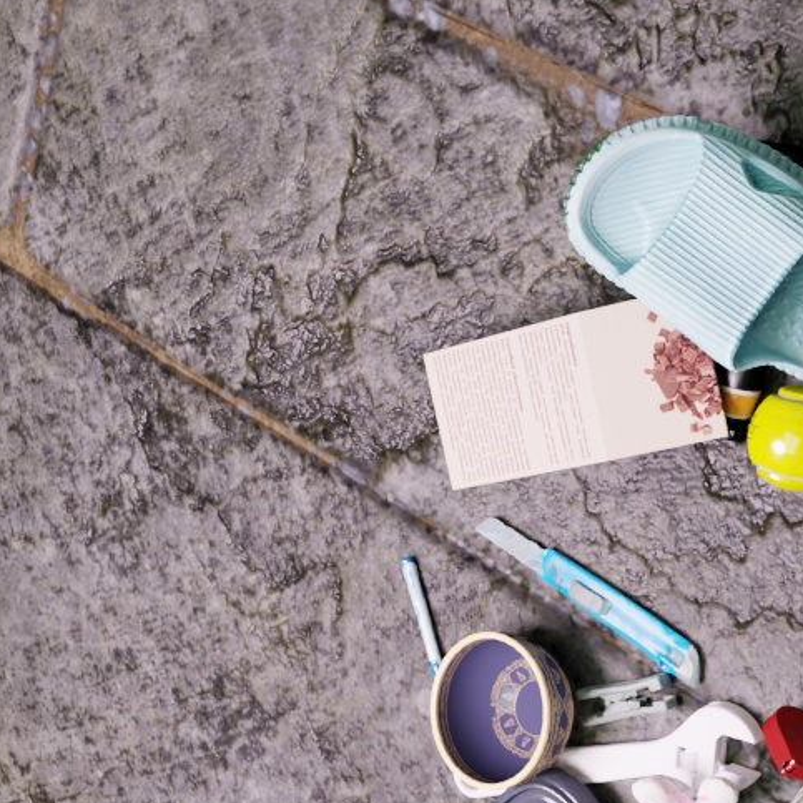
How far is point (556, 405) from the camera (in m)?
0.97
